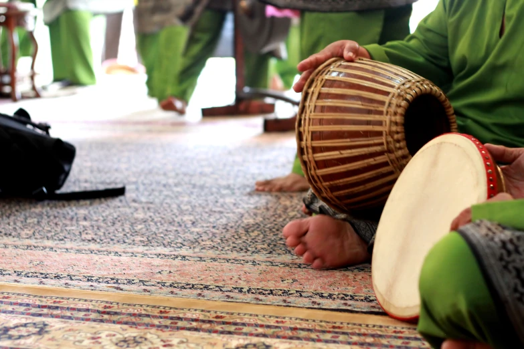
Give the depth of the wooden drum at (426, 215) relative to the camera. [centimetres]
It's roughly 130.7 cm from the lens.

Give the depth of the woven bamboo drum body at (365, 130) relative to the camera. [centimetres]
It's roughly 149.3 cm from the lens.

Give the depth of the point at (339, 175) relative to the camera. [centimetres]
It's roughly 153.4 cm from the lens.

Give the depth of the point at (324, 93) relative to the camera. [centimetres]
It's roughly 155.4 cm from the lens.

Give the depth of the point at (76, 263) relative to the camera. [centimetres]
It's roughly 158.9 cm from the lens.

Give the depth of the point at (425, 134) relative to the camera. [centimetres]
It's roughly 159.9 cm from the lens.

